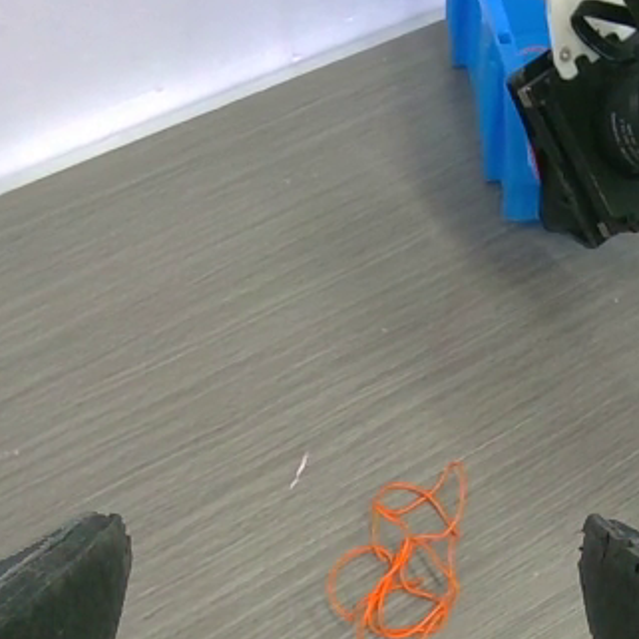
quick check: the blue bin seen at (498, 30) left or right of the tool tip right
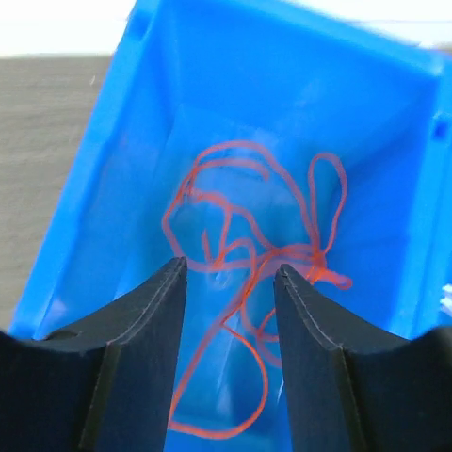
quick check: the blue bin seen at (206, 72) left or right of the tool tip left
